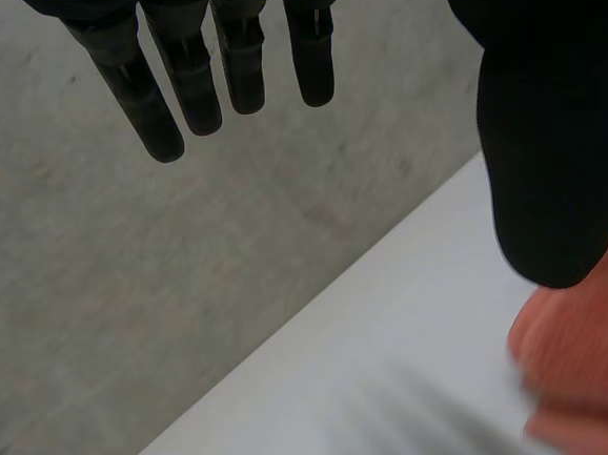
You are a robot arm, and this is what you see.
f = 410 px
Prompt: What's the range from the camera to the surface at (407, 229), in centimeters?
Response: 67.1

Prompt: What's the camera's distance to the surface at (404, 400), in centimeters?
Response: 32.6

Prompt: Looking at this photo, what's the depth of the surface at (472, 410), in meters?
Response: 0.273

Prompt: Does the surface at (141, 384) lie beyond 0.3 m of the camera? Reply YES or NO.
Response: YES

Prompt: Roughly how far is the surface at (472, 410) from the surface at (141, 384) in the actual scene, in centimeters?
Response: 52.5

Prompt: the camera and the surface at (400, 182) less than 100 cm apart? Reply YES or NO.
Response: YES

